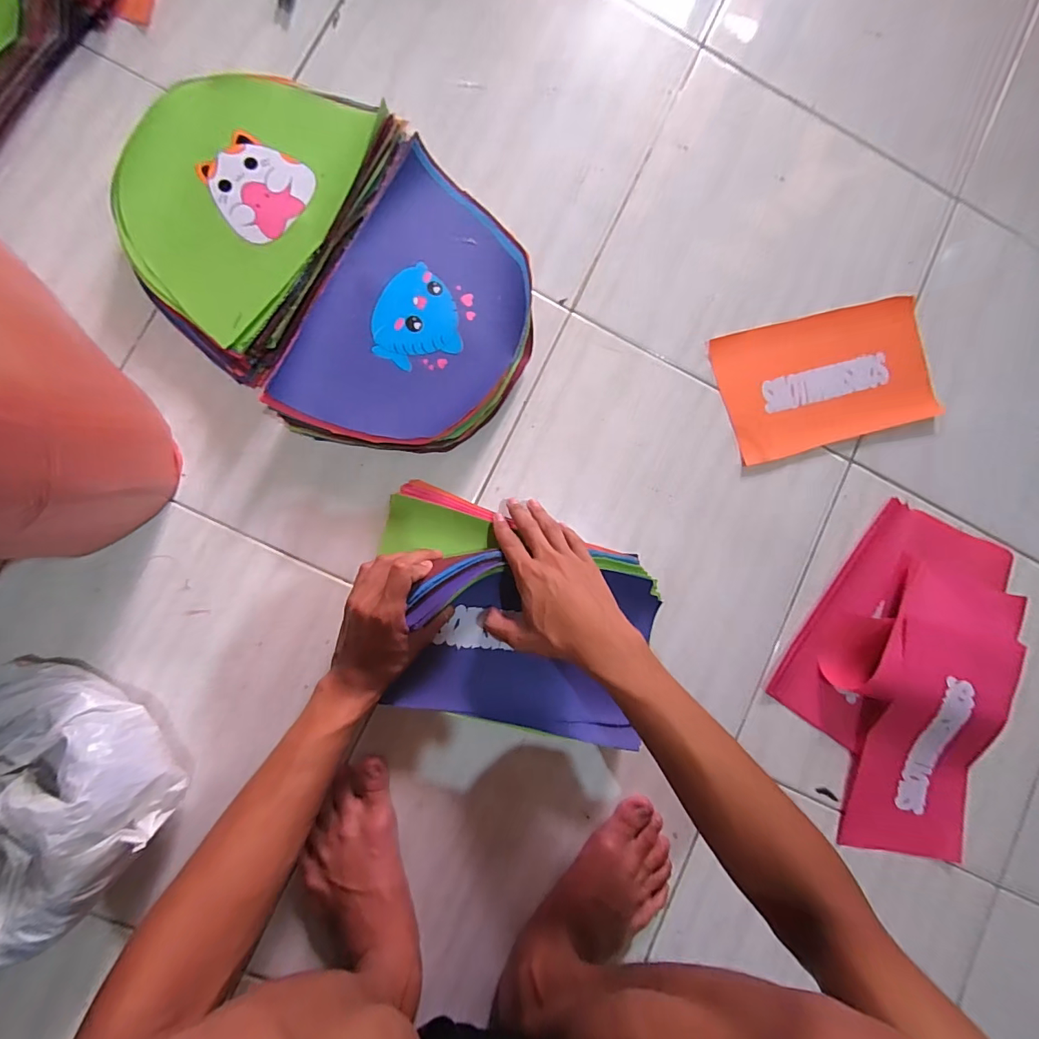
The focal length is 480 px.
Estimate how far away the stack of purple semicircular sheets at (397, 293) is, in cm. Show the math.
Endpoints: (444, 171), (294, 428)
Actual span ≈ 32.4 cm
Span in the image = √((444 − 294)² + (428 − 171)²) = 298 px
Distance = focal length × actual span ÷ span in the image = 480 × 32.4 ÷ 298 = 52.2 cm
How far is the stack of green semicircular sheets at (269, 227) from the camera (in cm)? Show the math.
Endpoints: (383, 105), (224, 371)
Actual span ≈ 32.7 cm
Span in the image = √((383 − 224)² + (371 − 105)²) = 310 px
Distance = focal length × actual span ÷ span in the image = 480 × 32.7 ÷ 310 = 50.6 cm
